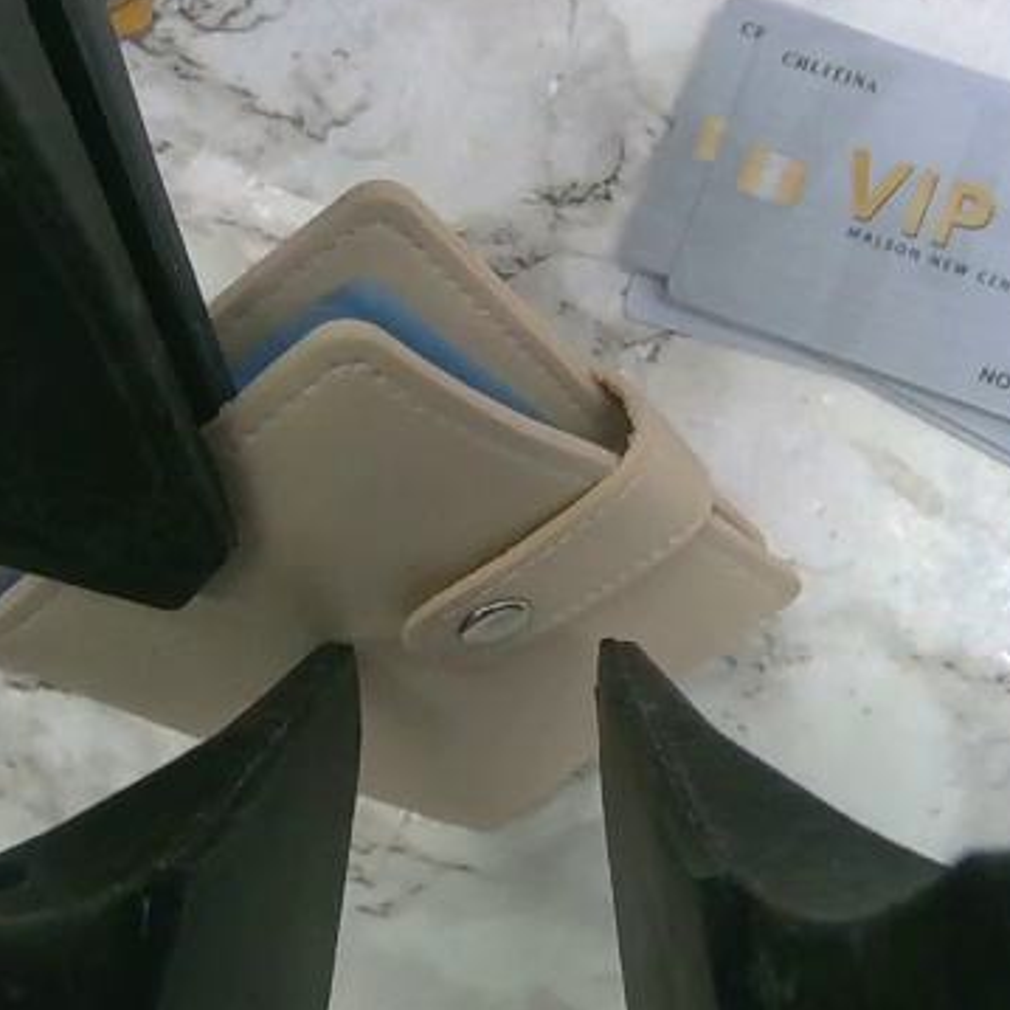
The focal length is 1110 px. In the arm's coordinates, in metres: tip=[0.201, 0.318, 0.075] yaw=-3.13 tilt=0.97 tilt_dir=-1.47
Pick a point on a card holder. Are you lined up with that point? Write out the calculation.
Card holder: pixel (434, 527)
Where the gripper would land if lowered straight down: (474, 672)
Offset right in the image: about 0.000 m
Offset up in the image: about 0.018 m
Image right, in the arm's axes = (cos(yaw), sin(yaw)) = (cos(-3.13), sin(-3.13)) = (-1.000, -0.012)
Image up, in the arm's axes = (-sin(yaw), cos(yaw)) = (0.012, -1.000)
Move = offset right * image right + offset up * image up = 0.000 * (-1.000, -0.012) + 0.018 * (0.012, -1.000) = (0.000, -0.018) m
New position = tip + move = (0.201, 0.318) + (0.000, -0.018) = (0.201, 0.300) m
Length of the move = sqrt(0.000^2 + (-0.018)^2) = 0.018 m
Lined up (within 0.02 m)? 0.018 < 0.02, so yes
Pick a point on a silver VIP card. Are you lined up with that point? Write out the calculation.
Silver VIP card: pixel (927, 223)
Where the gripper would land if lowered straight down: (474, 672)
Offset right in the image: about 0.074 m
Offset up in the image: about 0.076 m
Image right, in the arm's axes = (cos(yaw), sin(yaw)) = (cos(-3.13), sin(-3.13)) = (-1.000, -0.012)
Image up, in the arm's axes = (-sin(yaw), cos(yaw)) = (0.012, -1.000)
Move = offset right * image right + offset up * image up = 0.074 * (-1.000, -0.012) + 0.076 * (0.012, -1.000) = (-0.073, -0.077) m
New position = tip + move = (0.201, 0.318) + (-0.073, -0.077) = (0.128, 0.241) m
Length of the move = sqrt((-0.073)^2 + (-0.077)^2) = 0.106 m
Lined up (within 0.02 m)? 0.106 >= 0.02, so no
